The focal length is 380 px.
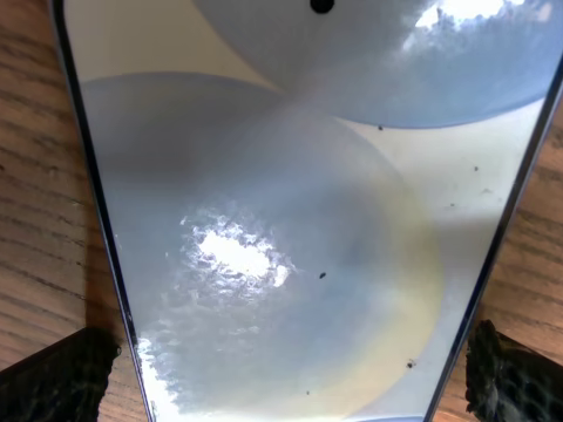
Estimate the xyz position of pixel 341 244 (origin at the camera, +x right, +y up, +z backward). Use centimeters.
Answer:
(1.4, -0.8, -8.6)

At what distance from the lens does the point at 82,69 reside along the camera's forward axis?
68mm

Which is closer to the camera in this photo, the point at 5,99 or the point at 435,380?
the point at 5,99

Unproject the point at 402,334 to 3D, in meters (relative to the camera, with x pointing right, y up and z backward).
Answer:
(0.032, -0.033, -0.100)

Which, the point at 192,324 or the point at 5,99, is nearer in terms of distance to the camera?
the point at 5,99

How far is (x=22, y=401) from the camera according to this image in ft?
0.226

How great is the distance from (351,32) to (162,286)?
2.69 inches

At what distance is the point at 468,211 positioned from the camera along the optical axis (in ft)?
0.269

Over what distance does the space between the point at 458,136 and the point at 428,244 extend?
0.026 metres

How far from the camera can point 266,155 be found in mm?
76

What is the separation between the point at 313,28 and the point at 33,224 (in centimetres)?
7.1

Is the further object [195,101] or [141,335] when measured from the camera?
[141,335]

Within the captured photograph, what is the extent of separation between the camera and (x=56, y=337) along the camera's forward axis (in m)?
0.100

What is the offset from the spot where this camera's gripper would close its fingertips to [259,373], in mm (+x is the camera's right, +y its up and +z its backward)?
(-8, -11, -10)

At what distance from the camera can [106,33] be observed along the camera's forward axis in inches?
2.56

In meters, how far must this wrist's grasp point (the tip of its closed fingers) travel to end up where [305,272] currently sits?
0.021

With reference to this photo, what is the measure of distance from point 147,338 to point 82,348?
1.6 cm

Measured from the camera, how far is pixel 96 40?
0.215ft

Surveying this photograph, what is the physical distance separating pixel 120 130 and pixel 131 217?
1.9cm

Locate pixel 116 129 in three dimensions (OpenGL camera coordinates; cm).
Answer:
(-3.1, 1.6, -7.3)

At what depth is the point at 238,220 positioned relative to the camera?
83 mm

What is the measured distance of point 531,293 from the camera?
0.307 feet

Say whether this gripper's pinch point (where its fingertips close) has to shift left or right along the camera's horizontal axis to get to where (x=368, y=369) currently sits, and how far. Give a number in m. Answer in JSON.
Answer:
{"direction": "right", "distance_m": 0.023}

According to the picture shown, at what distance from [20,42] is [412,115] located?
7.0 centimetres

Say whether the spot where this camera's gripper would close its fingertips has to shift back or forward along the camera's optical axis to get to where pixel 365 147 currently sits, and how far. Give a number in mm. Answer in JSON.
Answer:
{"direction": "back", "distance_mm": 20}
